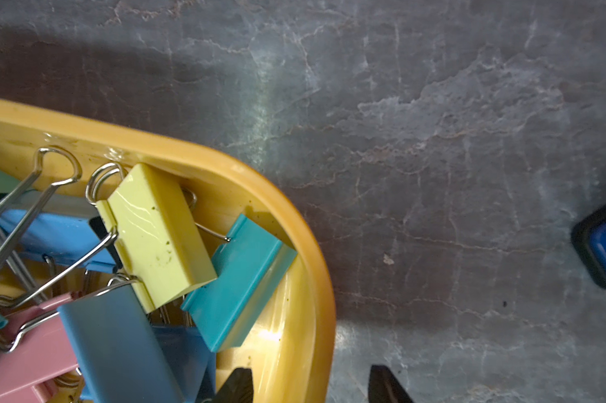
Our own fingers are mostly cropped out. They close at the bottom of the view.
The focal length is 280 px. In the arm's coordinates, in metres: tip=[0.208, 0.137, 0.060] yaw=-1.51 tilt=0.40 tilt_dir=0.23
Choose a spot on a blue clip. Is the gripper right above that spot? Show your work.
Blue clip: at (253, 260)
Where the gripper would land: (308, 385)
Gap right in the image ≈ -0.027 m
Gap up in the image ≈ 0.036 m
Image right, in the arm's axes = (cos(yaw), sin(yaw)) = (cos(-1.51), sin(-1.51)) = (0.061, -0.998)
Image up, in the arm's axes = (-sin(yaw), cos(yaw)) = (0.998, 0.061)
Move = gap right · image right + gap up · image up = -0.027 · (0.061, -0.998) + 0.036 · (0.998, 0.061) = (0.034, 0.029) m
Target = tip + move = (0.208, 0.137) + (0.034, 0.029) = (0.242, 0.166) m
Length of the move = √(0.034² + 0.029²) = 0.045 m
Lined up (within 0.02 m)? 0.045 ≥ 0.02, so no
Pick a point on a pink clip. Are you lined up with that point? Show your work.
Pink clip: at (16, 386)
Where the gripper would land: (308, 385)
Gap right in the image ≈ -0.125 m
Gap up in the image ≈ -0.014 m
Image right, in the arm's axes = (cos(yaw), sin(yaw)) = (cos(-1.51), sin(-1.51)) = (0.061, -0.998)
Image up, in the arm's axes = (-sin(yaw), cos(yaw)) = (0.998, 0.061)
Move = gap right · image right + gap up · image up = -0.125 · (0.061, -0.998) + (-0.014) · (0.998, 0.061) = (-0.022, 0.124) m
Target = tip + move = (0.208, 0.137) + (-0.022, 0.124) = (0.186, 0.261) m
Length of the move = √((-0.022)² + 0.124²) = 0.126 m
Lined up (within 0.02 m)? 0.126 ≥ 0.02, so no
